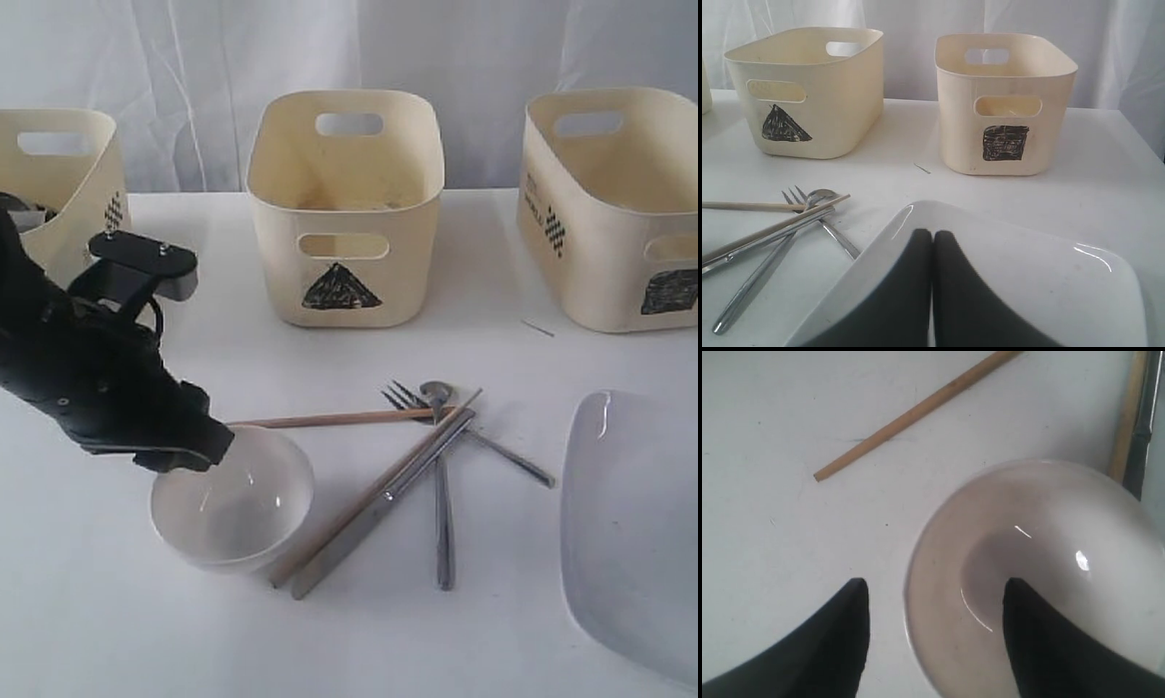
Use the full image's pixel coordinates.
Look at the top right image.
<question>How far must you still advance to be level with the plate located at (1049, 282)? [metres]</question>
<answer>around 0.171 metres</answer>
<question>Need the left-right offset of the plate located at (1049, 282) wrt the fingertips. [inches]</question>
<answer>4.4 inches to the right</answer>
